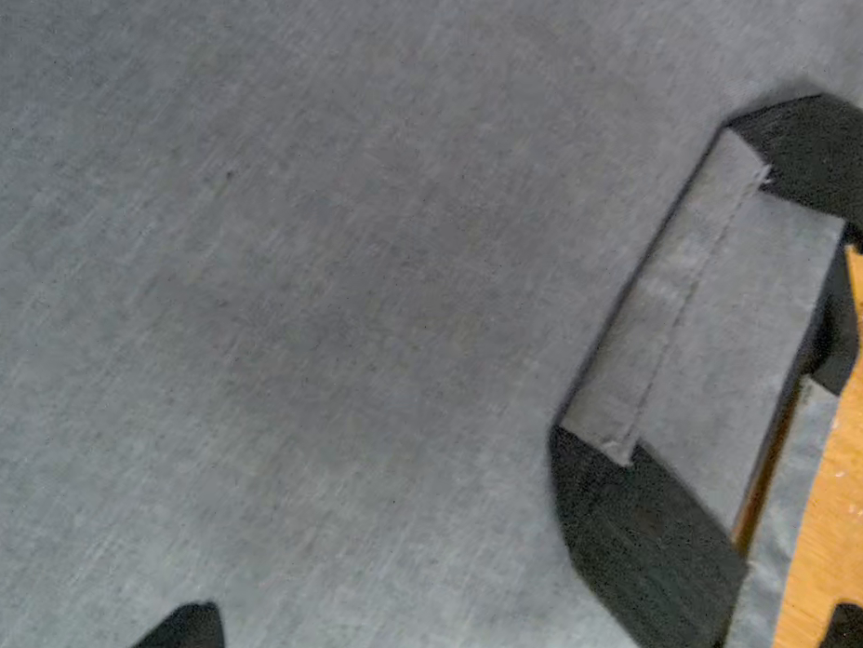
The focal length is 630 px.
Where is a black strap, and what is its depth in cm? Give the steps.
Pixel: (822, 145)
Endpoints: (789, 199), (848, 103)
Size in pixels = sqrt((848 - 789)^2 + (199 - 103)^2) = 113 px
Real size ≈ 3.6 cm
Depth = focal length * real size / size in pixels = 630 * 3.6 / 113 = 20.1 cm
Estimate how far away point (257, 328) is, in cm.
14.3
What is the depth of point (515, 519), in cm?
15.6
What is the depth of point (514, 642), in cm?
15.3
